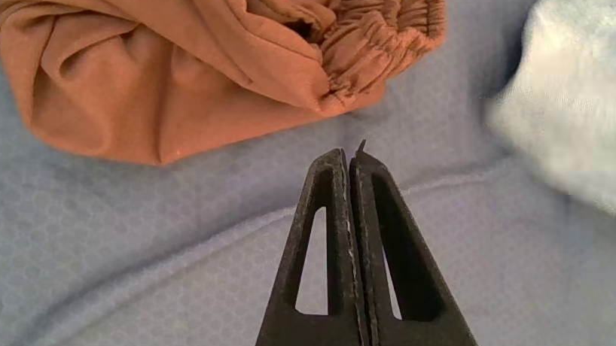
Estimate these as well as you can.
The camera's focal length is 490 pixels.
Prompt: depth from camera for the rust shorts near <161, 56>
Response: 23.8 centimetres

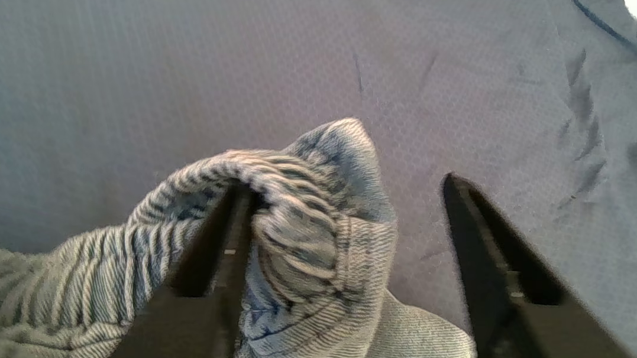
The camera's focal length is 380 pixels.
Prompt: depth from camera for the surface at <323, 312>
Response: 11.9 centimetres

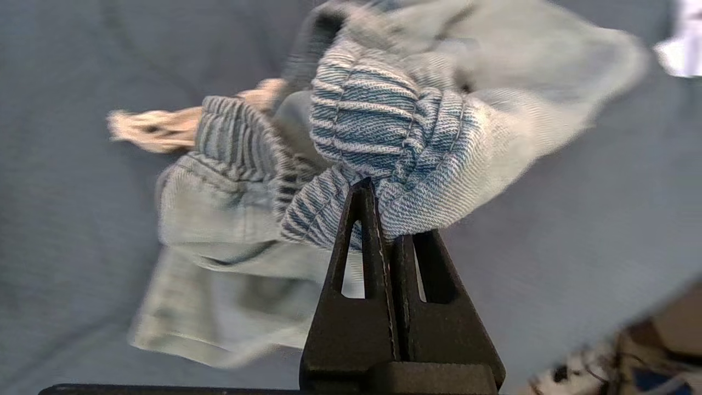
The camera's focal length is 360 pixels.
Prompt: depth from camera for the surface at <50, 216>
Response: 24.1 centimetres

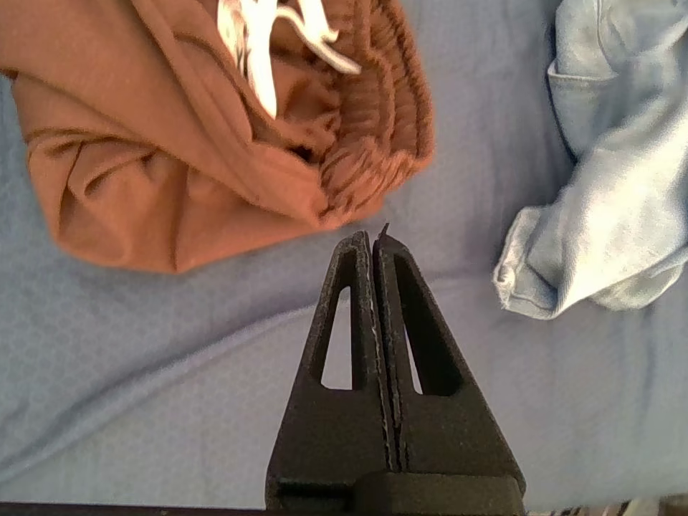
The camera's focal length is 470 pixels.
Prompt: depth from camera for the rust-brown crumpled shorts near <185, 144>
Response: 22.8 centimetres

